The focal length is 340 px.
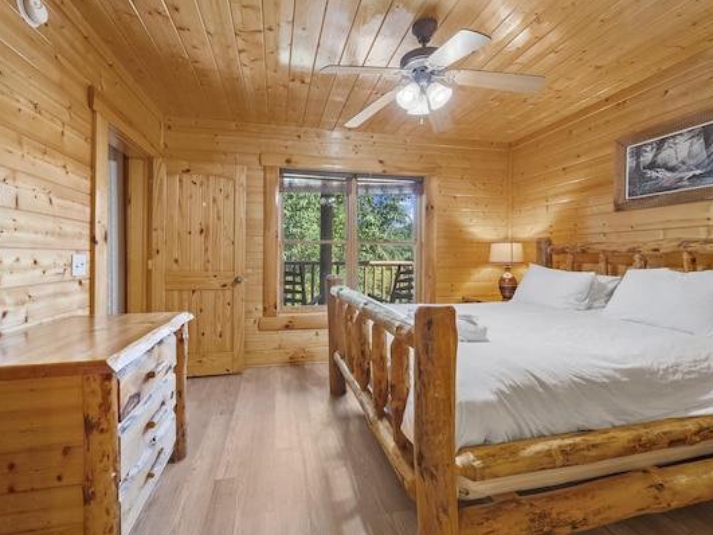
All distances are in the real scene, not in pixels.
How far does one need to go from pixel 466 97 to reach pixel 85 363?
3.26 metres

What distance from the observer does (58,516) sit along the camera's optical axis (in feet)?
3.09

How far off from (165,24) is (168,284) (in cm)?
210

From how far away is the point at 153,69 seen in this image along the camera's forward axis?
97.3 inches

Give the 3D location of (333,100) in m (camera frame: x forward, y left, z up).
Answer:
(3.04, 0.22, 1.51)

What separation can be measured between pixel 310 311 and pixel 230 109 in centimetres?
222

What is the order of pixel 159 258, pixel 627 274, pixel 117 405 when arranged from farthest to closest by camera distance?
pixel 159 258 > pixel 627 274 > pixel 117 405

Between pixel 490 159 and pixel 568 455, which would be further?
pixel 490 159

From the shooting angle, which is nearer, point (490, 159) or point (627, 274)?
point (627, 274)

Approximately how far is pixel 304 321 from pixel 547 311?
2276 mm

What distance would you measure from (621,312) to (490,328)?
96 centimetres

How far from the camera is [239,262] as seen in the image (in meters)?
3.34

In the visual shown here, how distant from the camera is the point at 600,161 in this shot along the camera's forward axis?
3.20m

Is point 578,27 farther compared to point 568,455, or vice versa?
point 578,27

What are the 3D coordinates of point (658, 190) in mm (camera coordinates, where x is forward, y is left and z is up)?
(2729, -2325, 598)

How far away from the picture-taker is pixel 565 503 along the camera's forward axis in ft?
4.19

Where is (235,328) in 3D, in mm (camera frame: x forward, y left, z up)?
(3327, 1225, -612)

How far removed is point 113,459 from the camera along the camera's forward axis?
982 millimetres

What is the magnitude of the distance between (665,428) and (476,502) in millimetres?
829

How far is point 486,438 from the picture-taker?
3.98 feet

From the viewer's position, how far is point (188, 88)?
276cm

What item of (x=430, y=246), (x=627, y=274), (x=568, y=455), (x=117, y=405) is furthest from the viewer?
(x=430, y=246)

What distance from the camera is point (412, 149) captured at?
3977mm
